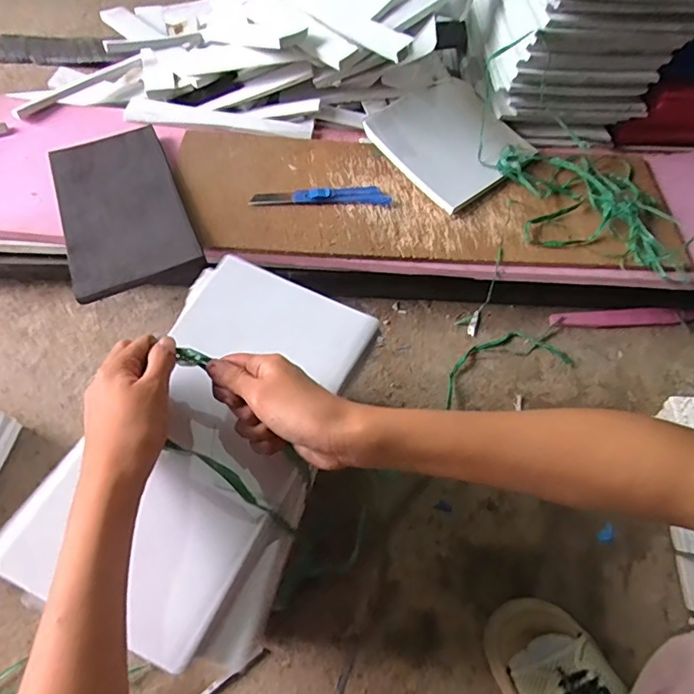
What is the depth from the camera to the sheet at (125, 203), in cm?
65.5
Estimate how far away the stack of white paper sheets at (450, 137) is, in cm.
71.4
